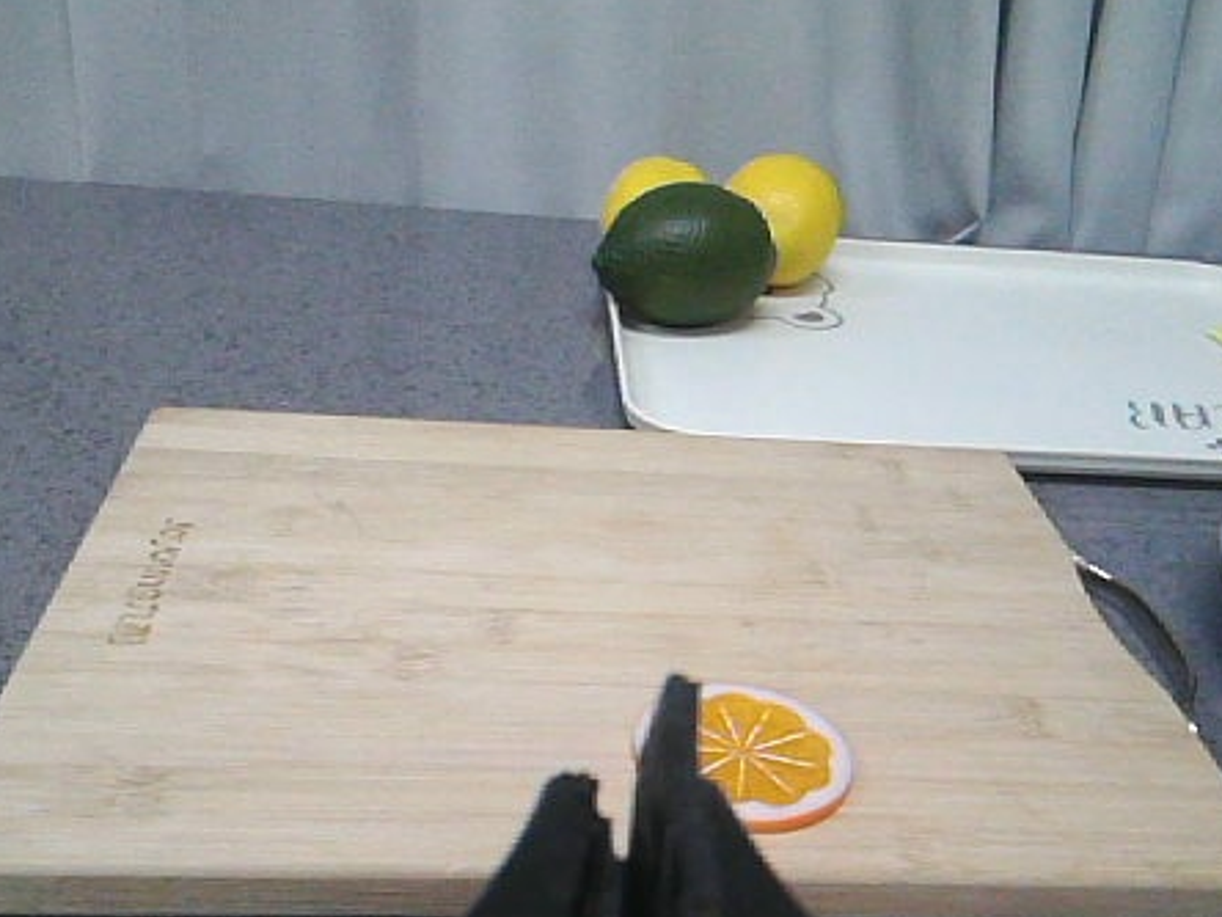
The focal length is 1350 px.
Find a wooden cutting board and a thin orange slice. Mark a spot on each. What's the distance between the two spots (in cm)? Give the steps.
Wooden cutting board: pixel (590, 629), depth ≈ 40.5 cm
Thin orange slice: pixel (749, 753), depth ≈ 35.6 cm
Offset in the image plane ≈ 5.4 cm
Depth offset = 40.5 - 35.6 = 4.9 cm
Straight-line distance = √(offset in the image plane² + depth offset²) = √(5.4² + 4.9²) = 7.3 cm
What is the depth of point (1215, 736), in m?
0.416
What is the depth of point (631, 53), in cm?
76.4
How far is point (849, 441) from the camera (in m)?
0.532
